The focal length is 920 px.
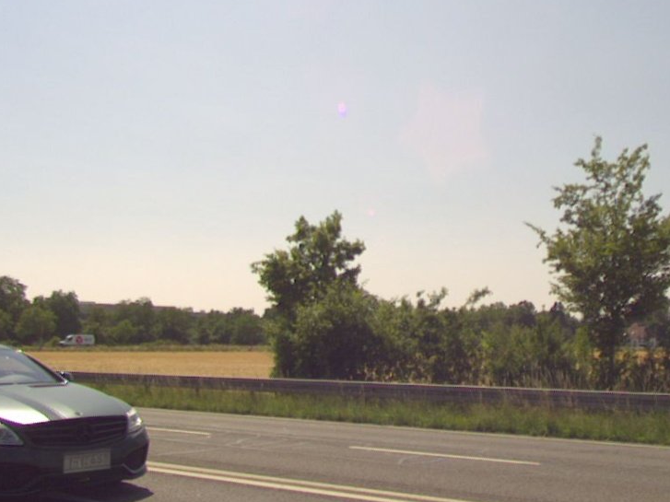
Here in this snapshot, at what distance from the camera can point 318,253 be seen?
27.1 m

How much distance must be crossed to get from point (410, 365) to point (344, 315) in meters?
2.19

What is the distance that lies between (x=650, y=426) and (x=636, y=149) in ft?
27.6

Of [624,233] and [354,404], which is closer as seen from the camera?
[354,404]

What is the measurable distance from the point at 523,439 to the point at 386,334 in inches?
357

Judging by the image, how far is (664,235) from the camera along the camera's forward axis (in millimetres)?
21109

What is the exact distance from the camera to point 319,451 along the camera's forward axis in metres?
12.4

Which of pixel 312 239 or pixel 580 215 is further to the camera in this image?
pixel 312 239

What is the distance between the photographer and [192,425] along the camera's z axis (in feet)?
57.5

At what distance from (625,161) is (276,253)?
1115 centimetres

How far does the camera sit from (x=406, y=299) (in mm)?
25308

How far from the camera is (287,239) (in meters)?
28.2

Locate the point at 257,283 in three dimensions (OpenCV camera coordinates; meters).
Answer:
(-2.20, 0.94, 27.04)

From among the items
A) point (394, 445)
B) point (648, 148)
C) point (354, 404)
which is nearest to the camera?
point (394, 445)

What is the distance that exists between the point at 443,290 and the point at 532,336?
3.32 metres

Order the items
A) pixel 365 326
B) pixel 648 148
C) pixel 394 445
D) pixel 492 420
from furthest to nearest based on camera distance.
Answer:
pixel 365 326 → pixel 648 148 → pixel 492 420 → pixel 394 445

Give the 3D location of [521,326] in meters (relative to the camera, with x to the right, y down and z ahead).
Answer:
(5.03, 1.98, 24.34)

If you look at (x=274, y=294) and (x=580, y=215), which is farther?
(x=274, y=294)

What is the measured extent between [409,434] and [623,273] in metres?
7.10

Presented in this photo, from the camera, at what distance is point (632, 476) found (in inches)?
389

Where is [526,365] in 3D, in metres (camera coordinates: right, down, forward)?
(4.74, 2.72, 22.23)

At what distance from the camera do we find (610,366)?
69.2 ft

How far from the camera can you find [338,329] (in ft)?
79.6
